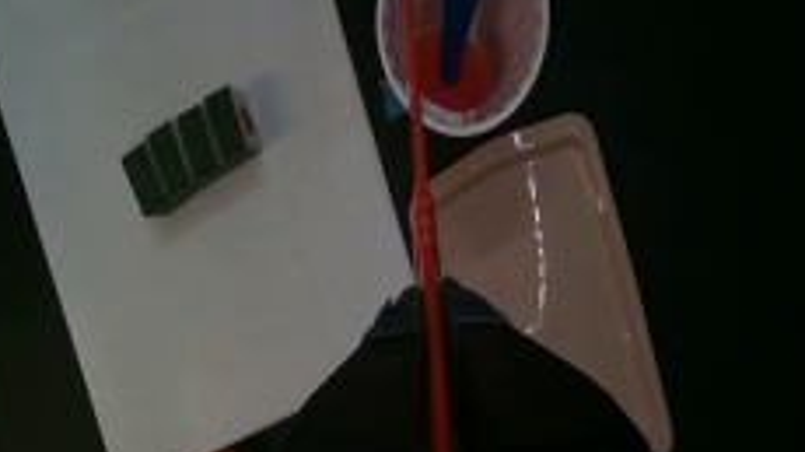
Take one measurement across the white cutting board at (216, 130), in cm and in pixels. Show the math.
Real size ≈ 28.4 cm
Opposite edges: (29, 188), (356, 87)
Size in the image = √((356 − 29)² + (188 − 87)²) = 342 px
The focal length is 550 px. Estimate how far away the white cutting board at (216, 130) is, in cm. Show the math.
Distance from the camera = focal length × real size / size in the image = 550 × 28.4 / 342 = 45.7 cm
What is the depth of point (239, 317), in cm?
44.0
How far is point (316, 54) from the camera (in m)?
0.44
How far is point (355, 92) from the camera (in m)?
0.43
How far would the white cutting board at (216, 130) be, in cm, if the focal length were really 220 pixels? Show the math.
Distance from the camera = focal length × real size / size in the image = 220 × 28.4 / 342 = 18.3 cm
